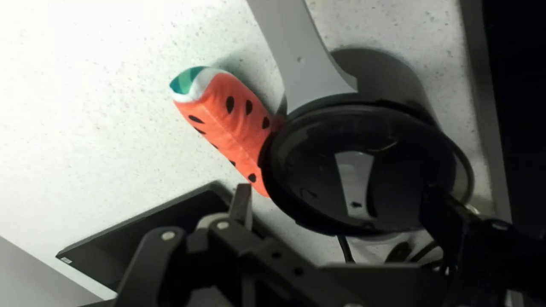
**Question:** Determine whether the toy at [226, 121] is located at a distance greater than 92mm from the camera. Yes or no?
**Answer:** yes

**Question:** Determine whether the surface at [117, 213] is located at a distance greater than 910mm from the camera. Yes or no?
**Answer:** no

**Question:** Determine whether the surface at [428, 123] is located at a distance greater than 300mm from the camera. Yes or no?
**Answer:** no

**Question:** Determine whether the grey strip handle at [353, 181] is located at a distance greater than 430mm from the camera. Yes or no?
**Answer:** no

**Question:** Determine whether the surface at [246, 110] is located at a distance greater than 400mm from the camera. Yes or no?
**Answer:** no

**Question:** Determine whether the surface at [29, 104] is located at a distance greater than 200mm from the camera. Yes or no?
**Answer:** yes

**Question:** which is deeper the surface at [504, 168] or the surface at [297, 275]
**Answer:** surface at [504, 168]

